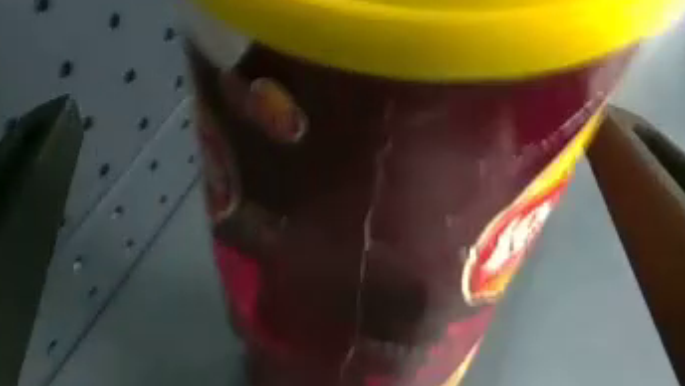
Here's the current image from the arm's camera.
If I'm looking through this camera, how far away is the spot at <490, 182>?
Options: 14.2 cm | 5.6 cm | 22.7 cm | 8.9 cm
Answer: 8.9 cm
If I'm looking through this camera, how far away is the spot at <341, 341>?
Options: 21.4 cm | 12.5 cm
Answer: 12.5 cm
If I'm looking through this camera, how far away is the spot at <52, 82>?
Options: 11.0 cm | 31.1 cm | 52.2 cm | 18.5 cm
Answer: 18.5 cm
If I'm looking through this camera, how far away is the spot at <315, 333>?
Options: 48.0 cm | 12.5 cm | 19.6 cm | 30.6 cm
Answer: 12.5 cm
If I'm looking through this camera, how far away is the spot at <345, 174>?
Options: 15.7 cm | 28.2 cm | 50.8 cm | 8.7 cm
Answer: 8.7 cm
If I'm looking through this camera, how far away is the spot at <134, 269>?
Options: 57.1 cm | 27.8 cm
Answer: 27.8 cm
